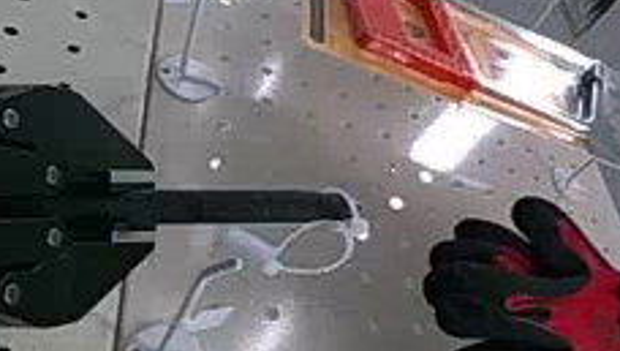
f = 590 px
Between point (240, 36) and the orange packet at (447, 42), the one more in the foreground is the orange packet at (447, 42).
As the crow flies, the orange packet at (447, 42) to the white hook at (333, 235) is 5.2 inches.
Measured in 3D, the distance from point (129, 338) to point (354, 333) is 4.4 inches.
Compared with point (129, 338), point (300, 44) is farther from the lens by 6.9 inches.
Subtracting the depth of the white hook at (333, 235) from that of point (180, 12) gives 2.2 inches.
